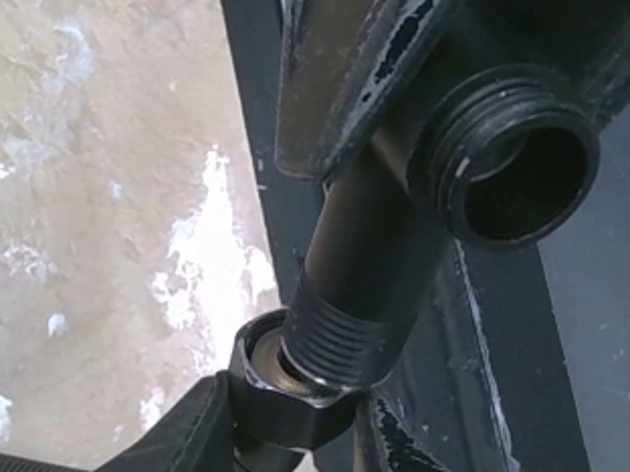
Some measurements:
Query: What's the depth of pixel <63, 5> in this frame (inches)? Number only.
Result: 15.8
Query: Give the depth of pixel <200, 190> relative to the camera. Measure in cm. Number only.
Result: 40.0
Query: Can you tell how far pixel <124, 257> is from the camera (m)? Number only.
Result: 0.380
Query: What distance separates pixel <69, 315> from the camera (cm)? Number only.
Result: 36.6
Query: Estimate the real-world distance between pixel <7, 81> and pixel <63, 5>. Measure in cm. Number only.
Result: 5.0
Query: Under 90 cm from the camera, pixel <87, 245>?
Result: yes
